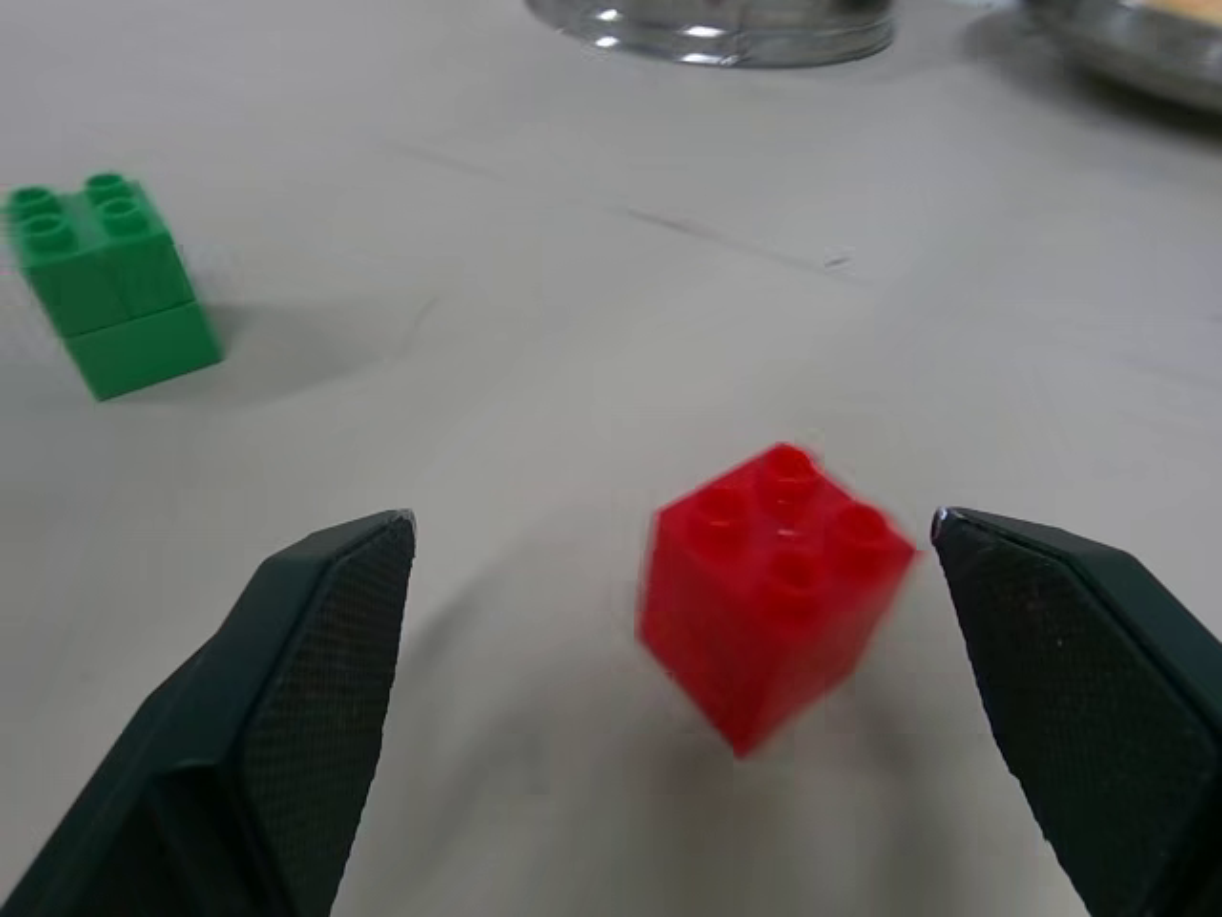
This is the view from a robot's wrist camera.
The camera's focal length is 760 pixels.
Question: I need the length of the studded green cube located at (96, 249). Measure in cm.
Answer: 4.4 centimetres

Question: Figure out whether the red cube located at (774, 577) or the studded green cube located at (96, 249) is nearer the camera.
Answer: the red cube

